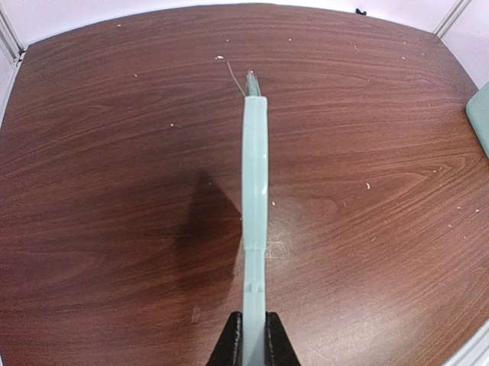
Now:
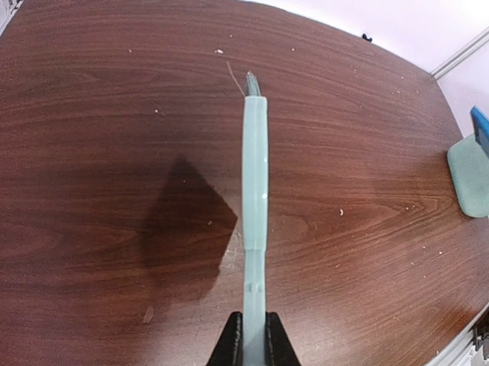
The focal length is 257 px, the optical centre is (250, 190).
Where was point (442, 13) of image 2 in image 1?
out of view
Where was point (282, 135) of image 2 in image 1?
[296, 123]
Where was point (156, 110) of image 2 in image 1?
[171, 124]
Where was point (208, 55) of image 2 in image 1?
[209, 63]
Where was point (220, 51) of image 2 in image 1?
[220, 57]
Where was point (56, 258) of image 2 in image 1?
[102, 275]
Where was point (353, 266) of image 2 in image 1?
[389, 237]
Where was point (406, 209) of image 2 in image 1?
[434, 172]
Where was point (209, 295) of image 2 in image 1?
hidden
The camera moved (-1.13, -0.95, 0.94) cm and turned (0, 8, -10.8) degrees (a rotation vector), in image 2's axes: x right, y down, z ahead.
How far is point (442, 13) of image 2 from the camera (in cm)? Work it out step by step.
Match in image 1: out of view, so can't triangulate
Depth by eye ≈ 44.1 cm
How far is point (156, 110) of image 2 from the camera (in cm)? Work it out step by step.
Match in image 1: (171, 124)
Lens distortion: too large to triangulate
Depth by eye ≈ 27.1 cm
